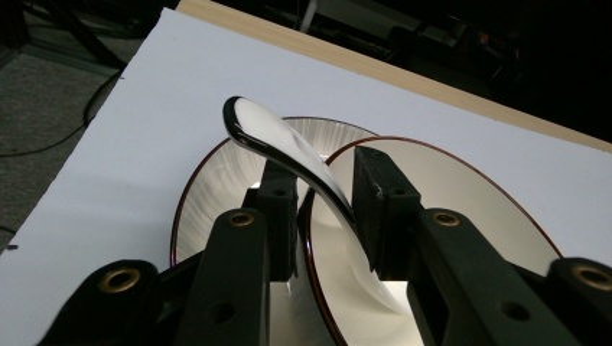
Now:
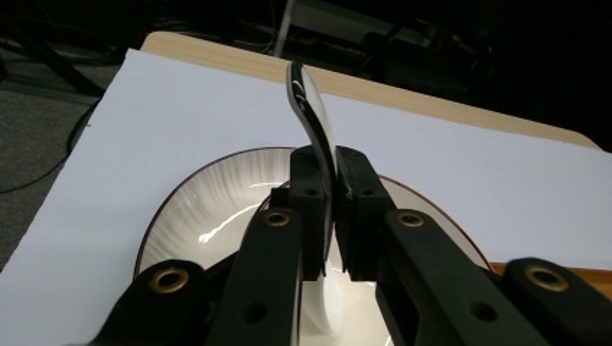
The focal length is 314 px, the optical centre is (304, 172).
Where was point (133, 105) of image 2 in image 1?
[167, 63]
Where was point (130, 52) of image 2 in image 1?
[165, 11]
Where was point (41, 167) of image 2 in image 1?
[57, 134]
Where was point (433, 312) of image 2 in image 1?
on the gripper
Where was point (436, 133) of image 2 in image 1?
[472, 126]
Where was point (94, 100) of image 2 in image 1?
[114, 71]
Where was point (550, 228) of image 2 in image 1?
[590, 235]
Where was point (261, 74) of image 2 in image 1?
[295, 50]
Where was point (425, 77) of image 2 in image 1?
[450, 76]
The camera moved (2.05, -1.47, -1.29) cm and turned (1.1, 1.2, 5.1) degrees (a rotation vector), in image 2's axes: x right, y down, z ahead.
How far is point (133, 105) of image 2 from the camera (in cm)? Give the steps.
Match in image 1: (167, 63)
Lens distortion: small
Corrected for the turn = (167, 63) rotated by (-1.1, -1.2, -5.1) degrees = (151, 82)
Parallax in y = 82 − 105 = -23 px
Pixels from centre = 82 − 172 = -90 px
Depth = (focal length × move down − pixels from centre × move ahead) ÷ parallax = (314 × (-1.47) − (-90) × (-1.29)) ÷ (-23) = (-461.58 − 116.1) ÷ (-23) = -577.68 ÷ (-23) = 25.1 cm
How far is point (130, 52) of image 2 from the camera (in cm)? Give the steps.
Match in image 1: (165, 11)
Lens distortion: small
Corrected for the turn = (165, 11) rotated by (-1.1, -1.2, -5.1) degrees = (145, 30)
Parallax in y = 30 − 52 = -22 px
Pixels from centre = 30 − 172 = -142 px
Depth = (focal length × move down − pixels from centre × move ahead) ÷ parallax = (314 × (-1.47) − (-142) × (-1.29)) ÷ (-22) = (-461.58 − 183.18) ÷ (-22) = -644.76 ÷ (-22) = 29.3 cm
